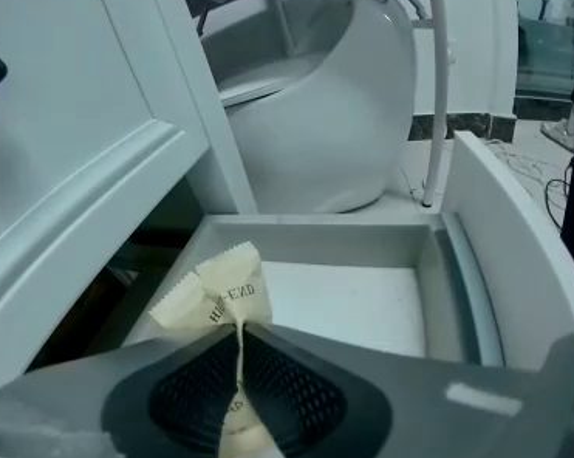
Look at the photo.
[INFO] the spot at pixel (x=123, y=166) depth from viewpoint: 111 mm
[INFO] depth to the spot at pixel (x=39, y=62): 52 mm
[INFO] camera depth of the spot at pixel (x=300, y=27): 727 mm
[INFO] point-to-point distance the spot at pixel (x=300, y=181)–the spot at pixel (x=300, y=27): 673 mm
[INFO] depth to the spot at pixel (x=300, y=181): 578 mm
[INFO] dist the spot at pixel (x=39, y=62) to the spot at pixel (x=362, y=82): 564 mm
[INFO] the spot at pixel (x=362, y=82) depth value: 469 mm
